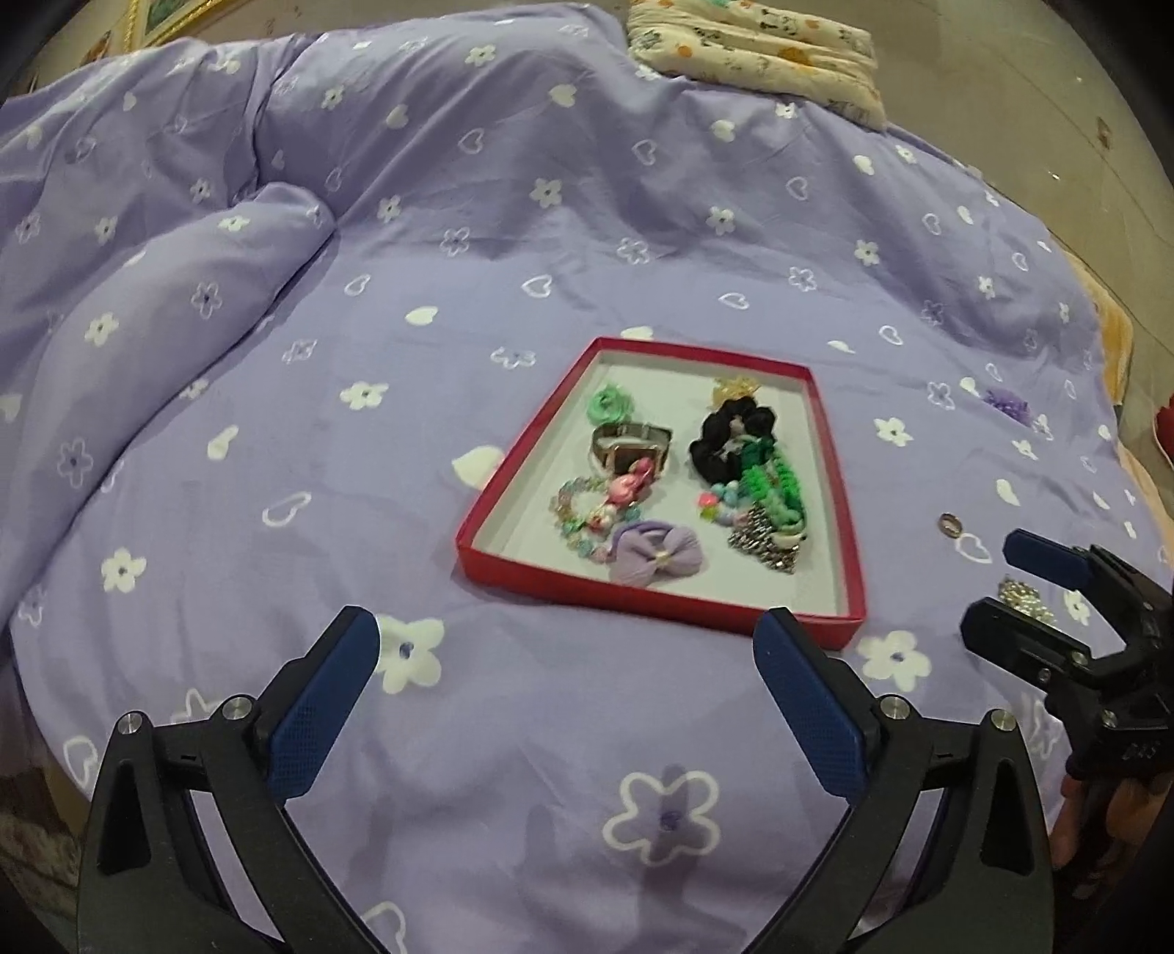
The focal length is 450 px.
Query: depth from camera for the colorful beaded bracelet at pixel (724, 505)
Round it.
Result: 28 centimeters.
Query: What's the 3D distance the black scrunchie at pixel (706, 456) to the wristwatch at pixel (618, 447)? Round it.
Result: 6 centimeters.
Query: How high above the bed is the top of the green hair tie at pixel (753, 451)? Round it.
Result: 2 centimeters.
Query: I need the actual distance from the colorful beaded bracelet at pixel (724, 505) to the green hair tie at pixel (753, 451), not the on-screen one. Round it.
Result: 4 centimeters.
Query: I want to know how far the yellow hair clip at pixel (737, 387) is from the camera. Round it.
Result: 35 centimeters.
